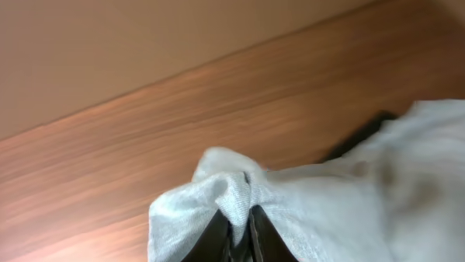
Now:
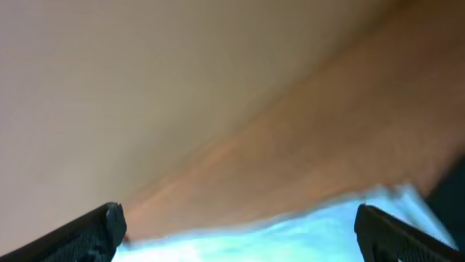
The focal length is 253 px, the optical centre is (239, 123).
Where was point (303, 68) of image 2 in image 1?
[288, 27]
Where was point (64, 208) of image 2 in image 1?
[35, 79]
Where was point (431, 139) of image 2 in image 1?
[365, 99]
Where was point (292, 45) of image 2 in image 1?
[287, 0]
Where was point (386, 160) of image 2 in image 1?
[331, 107]
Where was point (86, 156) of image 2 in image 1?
[83, 28]
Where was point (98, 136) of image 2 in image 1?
[104, 11]
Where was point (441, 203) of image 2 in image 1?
[360, 139]
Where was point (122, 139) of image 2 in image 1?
[122, 25]
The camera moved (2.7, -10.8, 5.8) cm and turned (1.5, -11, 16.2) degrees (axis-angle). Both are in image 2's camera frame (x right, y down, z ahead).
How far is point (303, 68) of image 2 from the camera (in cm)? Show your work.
In image 1: (288, 27)
Lens distortion: small
With the camera's turn undone = (288, 27) rotated by (-1.5, 11, -16.2) degrees = (310, 13)
Shift in y = 13 − 68 = -55 px
Pixels from centre = 13 − 123 = -110 px
Depth = (focal length × move down − pixels from centre × move ahead) / shift = (253 × (-10.8) − (-110) × 5.8) / (-55) = (-2732.4 − (-638)) / (-55) = -2094.4 / (-55) = 38.1 cm
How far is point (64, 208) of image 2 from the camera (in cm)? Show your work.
In image 1: (35, 79)
Lens distortion: small
With the camera's turn undone = (35, 79) rotated by (-1.5, 11, -16.2) degrees = (102, 136)
Shift in y = 136 − 208 = -72 px
Pixels from centre = 136 − 123 = 13 px
Depth = (focal length × move down − pixels from centre × move ahead) / shift = (253 × (-10.8) − 13 × 5.8) / (-72) = (-2732.4 − 75.4) / (-72) = -2807.8 / (-72) = 39.0 cm
